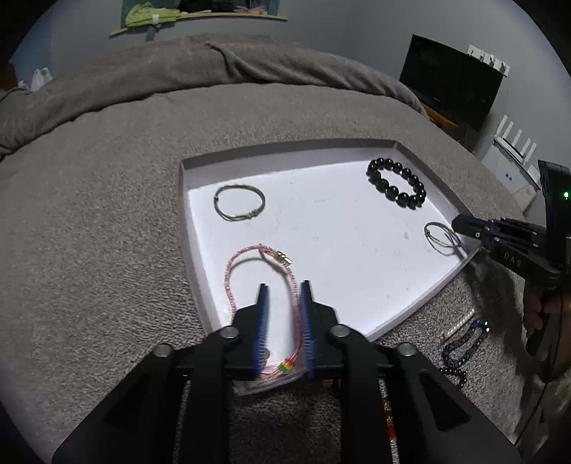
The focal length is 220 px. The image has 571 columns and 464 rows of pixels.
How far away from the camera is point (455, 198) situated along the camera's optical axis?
0.217 metres

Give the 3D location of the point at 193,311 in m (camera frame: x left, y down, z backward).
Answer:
(0.063, 0.051, -0.135)

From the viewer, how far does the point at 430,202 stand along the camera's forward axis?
0.246 m

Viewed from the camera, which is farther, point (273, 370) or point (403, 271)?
point (403, 271)

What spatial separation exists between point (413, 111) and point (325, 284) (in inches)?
30.54

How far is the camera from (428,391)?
0.046 metres

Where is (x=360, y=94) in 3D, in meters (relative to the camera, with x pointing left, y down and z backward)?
(-0.230, -0.436, -0.551)

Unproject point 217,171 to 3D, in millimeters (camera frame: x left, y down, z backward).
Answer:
(67, -63, -201)

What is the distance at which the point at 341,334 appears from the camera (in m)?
0.076

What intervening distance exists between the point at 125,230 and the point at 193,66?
0.503 meters

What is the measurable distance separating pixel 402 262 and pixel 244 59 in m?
0.597

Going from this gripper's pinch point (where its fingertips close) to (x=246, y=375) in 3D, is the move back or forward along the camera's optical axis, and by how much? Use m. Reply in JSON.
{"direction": "back", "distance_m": 0.069}

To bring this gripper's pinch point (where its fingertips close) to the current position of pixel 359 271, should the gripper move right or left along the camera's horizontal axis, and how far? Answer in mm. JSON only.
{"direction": "right", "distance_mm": 60}

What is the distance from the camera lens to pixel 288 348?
4.95 inches

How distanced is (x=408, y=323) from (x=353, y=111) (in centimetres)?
45.9

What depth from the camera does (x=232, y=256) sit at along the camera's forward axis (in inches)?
6.40

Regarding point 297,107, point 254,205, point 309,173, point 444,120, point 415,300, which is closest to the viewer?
point 415,300

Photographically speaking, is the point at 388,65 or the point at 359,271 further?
the point at 388,65

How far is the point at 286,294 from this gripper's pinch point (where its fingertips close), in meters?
0.021

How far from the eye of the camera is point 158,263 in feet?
0.500

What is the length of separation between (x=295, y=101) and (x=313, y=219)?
347mm

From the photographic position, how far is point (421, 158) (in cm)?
33.0

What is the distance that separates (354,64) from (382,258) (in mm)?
709

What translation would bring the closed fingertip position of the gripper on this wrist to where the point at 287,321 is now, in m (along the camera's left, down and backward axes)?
(-0.002, 0.022, -0.007)

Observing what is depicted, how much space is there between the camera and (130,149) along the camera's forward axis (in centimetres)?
24.6

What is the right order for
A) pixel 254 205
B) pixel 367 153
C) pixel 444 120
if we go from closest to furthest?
pixel 254 205 → pixel 367 153 → pixel 444 120

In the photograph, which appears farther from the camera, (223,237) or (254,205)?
(254,205)
